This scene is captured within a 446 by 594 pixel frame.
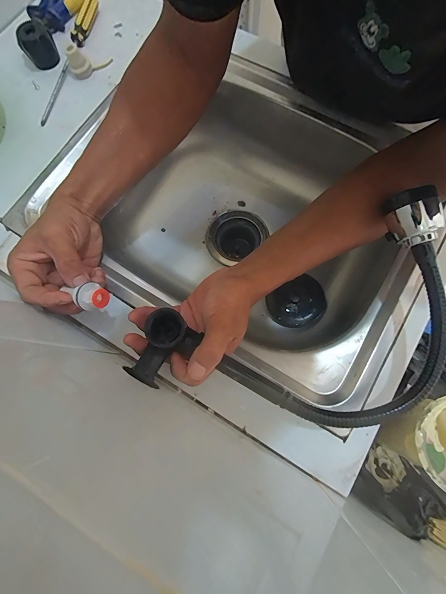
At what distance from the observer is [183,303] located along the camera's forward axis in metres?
0.34

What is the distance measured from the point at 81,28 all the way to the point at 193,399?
1.874 ft

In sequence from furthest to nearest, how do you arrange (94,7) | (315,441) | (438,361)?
1. (94,7)
2. (315,441)
3. (438,361)

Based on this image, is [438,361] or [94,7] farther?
[94,7]

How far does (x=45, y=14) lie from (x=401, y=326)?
673 mm

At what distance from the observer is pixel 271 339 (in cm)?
45.2

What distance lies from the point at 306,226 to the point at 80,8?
517 mm

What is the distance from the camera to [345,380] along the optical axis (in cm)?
32.5

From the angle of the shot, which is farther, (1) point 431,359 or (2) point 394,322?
(2) point 394,322

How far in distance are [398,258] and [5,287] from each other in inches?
19.54

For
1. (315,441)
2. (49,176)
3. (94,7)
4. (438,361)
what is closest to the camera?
(438,361)

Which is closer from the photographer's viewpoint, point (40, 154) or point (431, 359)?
point (431, 359)

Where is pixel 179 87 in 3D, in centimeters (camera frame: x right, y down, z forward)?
(-5.0, -23.9, 32.9)

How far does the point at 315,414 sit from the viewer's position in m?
0.27

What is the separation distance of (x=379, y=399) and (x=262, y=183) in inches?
15.33

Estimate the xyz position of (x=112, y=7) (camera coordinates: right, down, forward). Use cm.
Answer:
(-18.3, -47.7, 47.6)

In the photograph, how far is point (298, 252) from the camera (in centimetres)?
31.4

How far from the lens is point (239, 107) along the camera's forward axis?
47.9 cm

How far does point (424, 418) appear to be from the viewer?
29.8 cm

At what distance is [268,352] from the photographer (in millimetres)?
343

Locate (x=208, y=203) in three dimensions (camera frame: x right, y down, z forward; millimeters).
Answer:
(-27, -171, 529)

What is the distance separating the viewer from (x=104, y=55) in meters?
0.45

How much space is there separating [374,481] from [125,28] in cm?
74.6
